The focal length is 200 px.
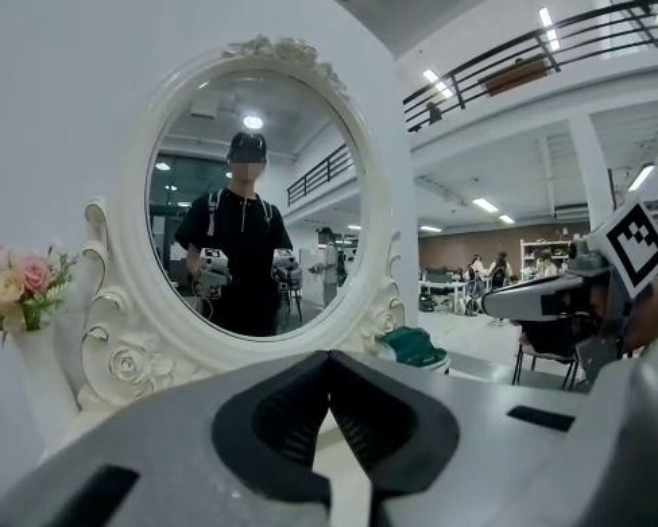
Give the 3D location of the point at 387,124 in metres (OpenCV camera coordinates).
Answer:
(0.188, -0.439, 0.553)

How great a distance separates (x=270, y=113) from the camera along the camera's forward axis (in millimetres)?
371

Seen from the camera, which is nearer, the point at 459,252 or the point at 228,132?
the point at 228,132

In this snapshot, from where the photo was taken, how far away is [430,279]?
573.2 centimetres

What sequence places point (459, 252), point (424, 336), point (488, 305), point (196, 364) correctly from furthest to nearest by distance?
point (459, 252)
point (424, 336)
point (196, 364)
point (488, 305)

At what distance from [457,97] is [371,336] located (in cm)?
355.7

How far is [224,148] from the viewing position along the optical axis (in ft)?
1.090

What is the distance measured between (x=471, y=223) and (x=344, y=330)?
6743 millimetres

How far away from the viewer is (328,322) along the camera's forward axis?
1.368ft

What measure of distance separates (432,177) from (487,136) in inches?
60.55

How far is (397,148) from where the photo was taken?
577 millimetres

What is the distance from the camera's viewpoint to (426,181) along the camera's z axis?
3.615 metres

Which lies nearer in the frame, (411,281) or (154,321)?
(154,321)

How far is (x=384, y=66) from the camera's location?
60.4 cm

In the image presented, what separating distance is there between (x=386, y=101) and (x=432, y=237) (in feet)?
19.649

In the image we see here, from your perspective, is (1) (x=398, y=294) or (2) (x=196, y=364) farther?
(1) (x=398, y=294)

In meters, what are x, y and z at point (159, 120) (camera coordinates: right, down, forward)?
(-0.280, -0.233, 0.231)

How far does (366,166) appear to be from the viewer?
0.486 metres

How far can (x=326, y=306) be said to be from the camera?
455 mm

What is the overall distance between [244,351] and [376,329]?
0.975 ft

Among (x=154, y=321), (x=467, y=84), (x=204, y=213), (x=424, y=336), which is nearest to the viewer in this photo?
(x=154, y=321)

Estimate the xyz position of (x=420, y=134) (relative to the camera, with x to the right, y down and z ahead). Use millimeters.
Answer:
(1351, -1895, 2533)

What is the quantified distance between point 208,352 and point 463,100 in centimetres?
371.5
